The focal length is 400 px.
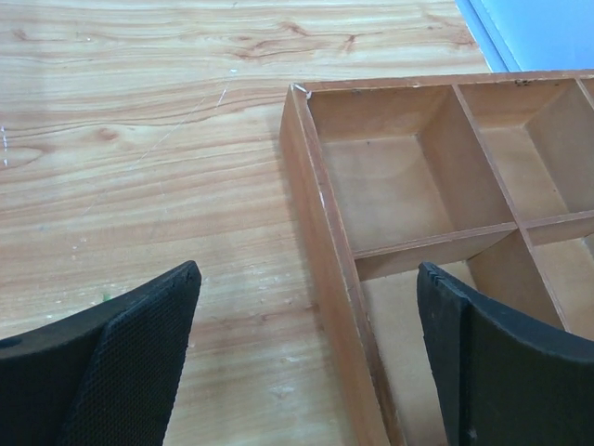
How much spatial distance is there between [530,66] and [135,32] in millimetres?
327

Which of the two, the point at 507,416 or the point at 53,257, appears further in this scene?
the point at 53,257

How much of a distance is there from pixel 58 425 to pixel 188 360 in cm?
10.7

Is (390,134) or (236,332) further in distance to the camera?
(390,134)

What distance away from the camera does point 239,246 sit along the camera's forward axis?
20.2 cm

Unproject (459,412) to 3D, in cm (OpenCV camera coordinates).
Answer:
(4.2, 4.9, 10.0)

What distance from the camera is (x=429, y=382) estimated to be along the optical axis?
0.602 feet

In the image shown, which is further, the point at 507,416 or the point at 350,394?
the point at 350,394

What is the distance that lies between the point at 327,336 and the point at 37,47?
0.743 ft

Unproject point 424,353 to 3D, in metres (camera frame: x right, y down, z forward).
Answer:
(0.062, 0.063, 0.189)

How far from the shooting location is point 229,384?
0.579 feet

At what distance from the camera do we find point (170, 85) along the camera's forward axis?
236 millimetres

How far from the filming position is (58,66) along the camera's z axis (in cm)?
23.0

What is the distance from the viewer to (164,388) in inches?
4.73

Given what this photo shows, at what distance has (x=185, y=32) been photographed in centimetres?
25.4

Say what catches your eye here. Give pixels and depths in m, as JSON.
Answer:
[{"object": "wooden tray", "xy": [329, 242], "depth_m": 0.163}]

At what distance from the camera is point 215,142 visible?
225 mm

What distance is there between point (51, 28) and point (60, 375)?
9.45 inches
